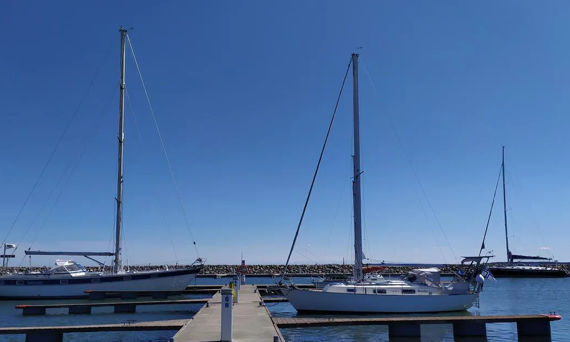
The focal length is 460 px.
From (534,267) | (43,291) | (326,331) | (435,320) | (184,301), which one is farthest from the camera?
(534,267)

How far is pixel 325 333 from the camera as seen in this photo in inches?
805

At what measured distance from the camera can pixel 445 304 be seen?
25.2 m

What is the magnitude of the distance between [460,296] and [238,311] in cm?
1338

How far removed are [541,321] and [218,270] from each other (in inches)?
2515

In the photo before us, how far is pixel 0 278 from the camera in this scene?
3816 cm

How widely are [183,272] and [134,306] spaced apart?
853 centimetres

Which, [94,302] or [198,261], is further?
[198,261]

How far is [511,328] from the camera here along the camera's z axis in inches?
837

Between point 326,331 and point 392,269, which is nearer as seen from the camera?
point 326,331

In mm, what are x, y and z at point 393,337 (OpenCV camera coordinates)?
(4355, 6659, 18222)

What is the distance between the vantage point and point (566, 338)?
18609 mm

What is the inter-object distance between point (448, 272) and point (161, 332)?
2474 inches

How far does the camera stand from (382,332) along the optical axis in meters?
20.3

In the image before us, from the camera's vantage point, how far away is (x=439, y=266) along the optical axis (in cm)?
2995

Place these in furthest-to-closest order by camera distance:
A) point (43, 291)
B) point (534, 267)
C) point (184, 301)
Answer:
point (534, 267) > point (43, 291) > point (184, 301)

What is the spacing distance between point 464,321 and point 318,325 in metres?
6.02

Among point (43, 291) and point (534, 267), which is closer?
point (43, 291)

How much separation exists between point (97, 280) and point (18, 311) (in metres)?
6.90

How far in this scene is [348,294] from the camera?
77.4 feet

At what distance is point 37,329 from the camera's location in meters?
17.2

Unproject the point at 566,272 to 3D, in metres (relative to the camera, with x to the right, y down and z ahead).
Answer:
(44.28, 16.04, 71.14)

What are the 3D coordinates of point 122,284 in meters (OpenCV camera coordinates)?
(-12.72, 8.91, 36.32)
